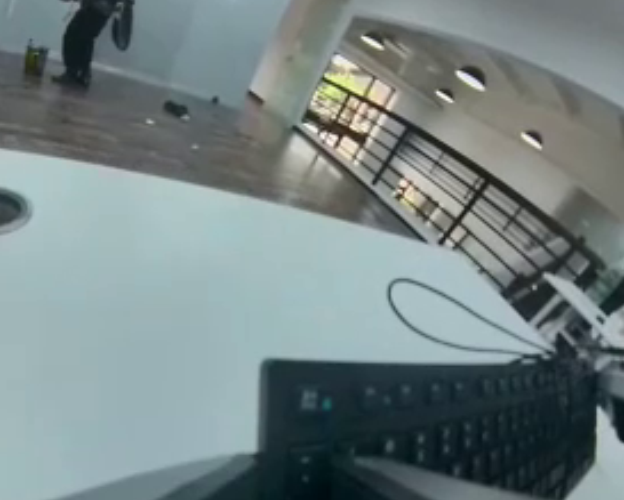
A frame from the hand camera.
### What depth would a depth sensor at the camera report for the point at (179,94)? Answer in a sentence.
The camera's distance to the point at (179,94) comes out to 373.7 cm.

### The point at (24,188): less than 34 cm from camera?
yes

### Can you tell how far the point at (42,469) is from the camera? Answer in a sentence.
The estimated depth of the point at (42,469) from the camera is 10.4 cm.

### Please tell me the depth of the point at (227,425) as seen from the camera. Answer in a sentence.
The point at (227,425) has a depth from the camera of 16.9 cm.

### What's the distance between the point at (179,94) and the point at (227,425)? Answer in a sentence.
The straight-line distance between the point at (179,94) and the point at (227,425) is 430.8 cm.

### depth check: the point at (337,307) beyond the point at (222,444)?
yes

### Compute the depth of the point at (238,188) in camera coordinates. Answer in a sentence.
Measured from the camera, the point at (238,188) is 231.5 cm away.

